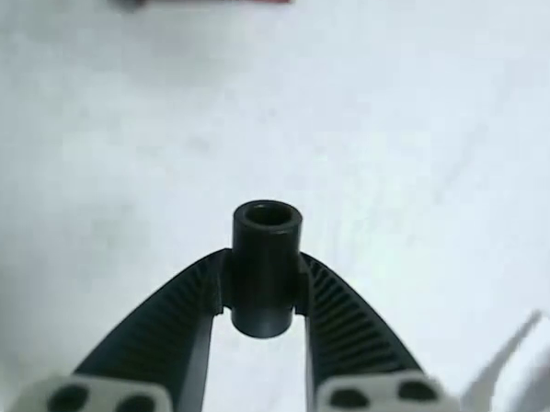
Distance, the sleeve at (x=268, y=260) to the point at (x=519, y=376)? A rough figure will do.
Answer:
21 cm
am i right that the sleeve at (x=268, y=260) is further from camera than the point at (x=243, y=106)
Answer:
no
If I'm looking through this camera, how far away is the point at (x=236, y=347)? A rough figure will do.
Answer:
24 cm
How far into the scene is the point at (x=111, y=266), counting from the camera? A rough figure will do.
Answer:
22 cm
